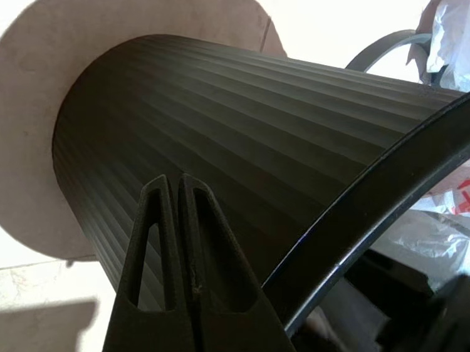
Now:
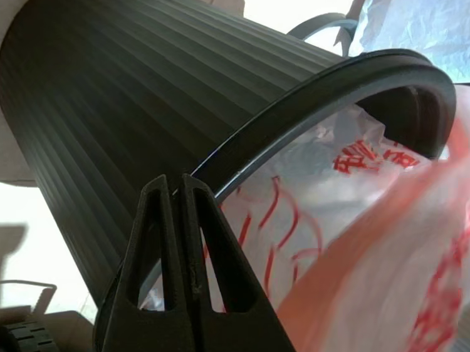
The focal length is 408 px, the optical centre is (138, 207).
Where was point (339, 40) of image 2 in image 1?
[412, 57]
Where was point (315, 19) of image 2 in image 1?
[379, 41]
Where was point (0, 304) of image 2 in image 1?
out of view
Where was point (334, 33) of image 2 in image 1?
[405, 51]
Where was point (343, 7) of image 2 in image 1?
[410, 23]
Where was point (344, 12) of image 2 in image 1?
[413, 28]
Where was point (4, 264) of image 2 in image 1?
[79, 341]
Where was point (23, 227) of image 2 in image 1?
[94, 301]
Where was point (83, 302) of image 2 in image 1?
out of view
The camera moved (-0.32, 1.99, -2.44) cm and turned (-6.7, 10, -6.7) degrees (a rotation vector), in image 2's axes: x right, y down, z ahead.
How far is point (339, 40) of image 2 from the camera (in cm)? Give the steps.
Same point in image 1: (412, 57)
Lens distortion: small
Without the rotation = (412, 57) rotated by (6.7, -10, 6.7) degrees = (345, 46)
Parallax in x = 345 − 339 = 6 px, too small to triangulate
Depth ≈ 57.5 cm
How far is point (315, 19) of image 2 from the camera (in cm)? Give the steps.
Same point in image 1: (379, 41)
Lens distortion: small
Without the rotation = (379, 41) rotated by (6.7, -10, 6.7) degrees = (319, 25)
Parallax in y = 25 − 19 = 6 px, too small to triangulate
Depth ≈ 52.6 cm
